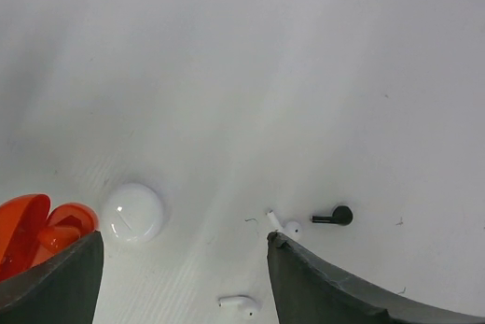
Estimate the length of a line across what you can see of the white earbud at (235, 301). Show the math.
True span ≈ 2.9 cm
Endpoints: (224, 296), (257, 312)
Span in the image = √((257 − 224)² + (312 − 296)²) = 37 px
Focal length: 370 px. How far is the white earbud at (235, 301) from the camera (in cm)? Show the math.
Distance from the camera = focal length × true span ÷ span in the image = 370 × 2.9 ÷ 37 = 29.0 cm
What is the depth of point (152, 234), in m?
0.29
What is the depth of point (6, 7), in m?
0.31
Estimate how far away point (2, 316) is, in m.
0.07
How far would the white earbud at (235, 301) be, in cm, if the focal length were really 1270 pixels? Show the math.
Distance from the camera = focal length × true span ÷ span in the image = 1270 × 2.9 ÷ 37 = 99.5 cm
